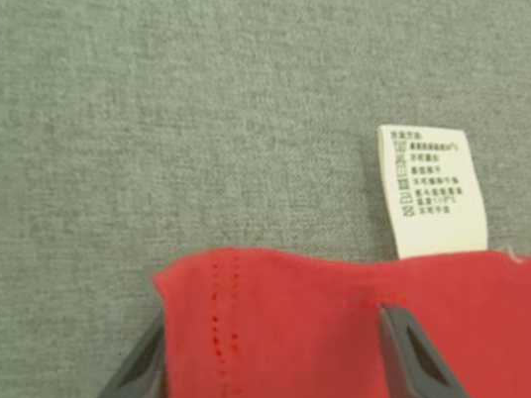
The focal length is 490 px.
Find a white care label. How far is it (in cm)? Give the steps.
Pixel: (434, 190)
Endpoints: (426, 126), (439, 252)
Size in the image = √((439 - 426)² + (252 - 126)²) = 127 px
Actual size ≈ 3.1 cm
Depth = focal length · actual size / size in the image = 490 · 3.1 / 127 = 12.0 cm
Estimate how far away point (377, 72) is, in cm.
12.0
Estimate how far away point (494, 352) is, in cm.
11.4
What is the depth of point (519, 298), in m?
0.118
